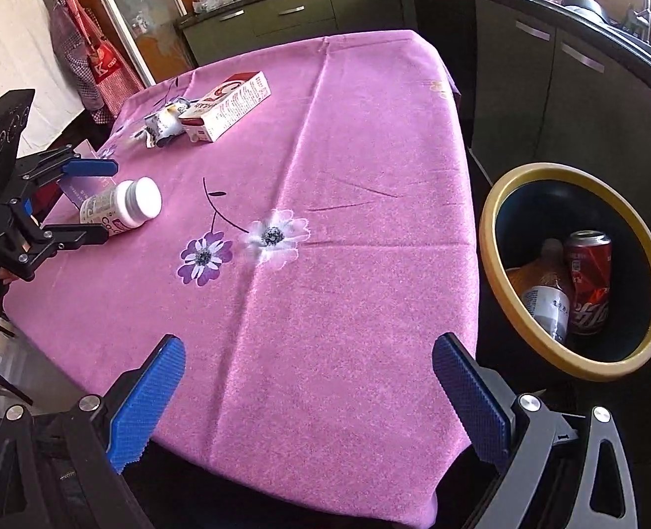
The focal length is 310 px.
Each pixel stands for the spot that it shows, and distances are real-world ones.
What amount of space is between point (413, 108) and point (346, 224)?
6.49 inches

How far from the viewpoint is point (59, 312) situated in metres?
0.219

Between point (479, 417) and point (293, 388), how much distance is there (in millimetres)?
103

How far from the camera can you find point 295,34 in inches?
54.04

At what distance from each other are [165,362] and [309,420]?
82 millimetres

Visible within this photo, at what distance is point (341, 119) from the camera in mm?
282

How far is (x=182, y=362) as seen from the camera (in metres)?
0.106

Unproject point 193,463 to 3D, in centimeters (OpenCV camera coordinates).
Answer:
(-7.3, 11.5, 13.6)

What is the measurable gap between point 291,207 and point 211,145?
16.2cm

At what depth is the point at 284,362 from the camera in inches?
6.34

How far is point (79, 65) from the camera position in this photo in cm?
76.7

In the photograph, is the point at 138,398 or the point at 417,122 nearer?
the point at 138,398

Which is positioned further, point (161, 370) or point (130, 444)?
point (161, 370)

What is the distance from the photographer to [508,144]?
79.2 centimetres

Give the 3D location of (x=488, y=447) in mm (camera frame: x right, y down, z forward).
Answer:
(46, 51, 65)

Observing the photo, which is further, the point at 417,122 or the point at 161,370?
the point at 417,122

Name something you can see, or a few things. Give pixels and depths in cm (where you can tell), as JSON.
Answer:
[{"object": "yellow-rimmed dark bin", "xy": [494, 250], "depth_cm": 22.0}, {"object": "crushed red soda can", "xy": [588, 283]}]

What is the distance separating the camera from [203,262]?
213mm
